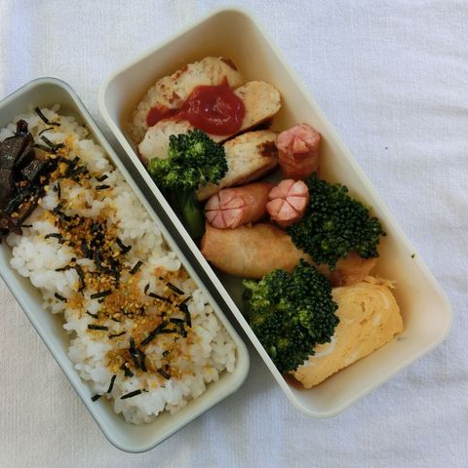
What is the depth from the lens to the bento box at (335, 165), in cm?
22.5
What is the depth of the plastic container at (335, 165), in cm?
22.5
